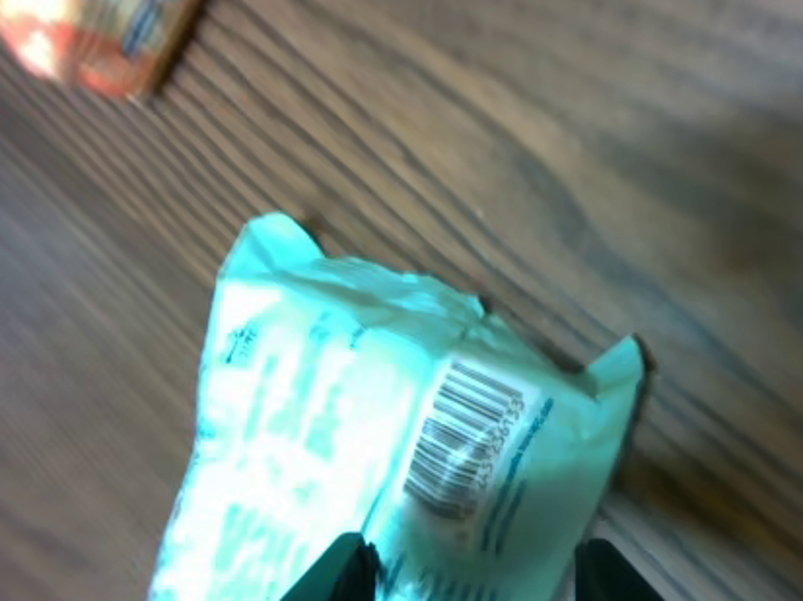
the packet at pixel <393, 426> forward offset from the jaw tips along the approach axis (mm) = 13
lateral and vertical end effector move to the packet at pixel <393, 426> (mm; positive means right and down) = [-15, -17]
